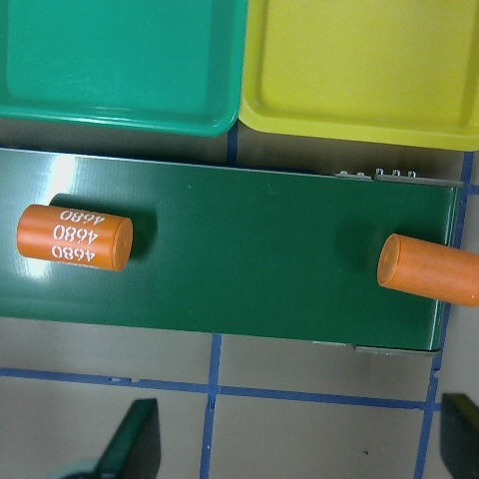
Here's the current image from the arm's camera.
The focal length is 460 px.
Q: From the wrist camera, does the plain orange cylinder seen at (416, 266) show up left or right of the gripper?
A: Right.
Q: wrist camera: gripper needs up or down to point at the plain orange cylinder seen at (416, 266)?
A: Up.
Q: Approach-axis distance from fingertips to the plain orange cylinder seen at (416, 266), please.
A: 23cm.
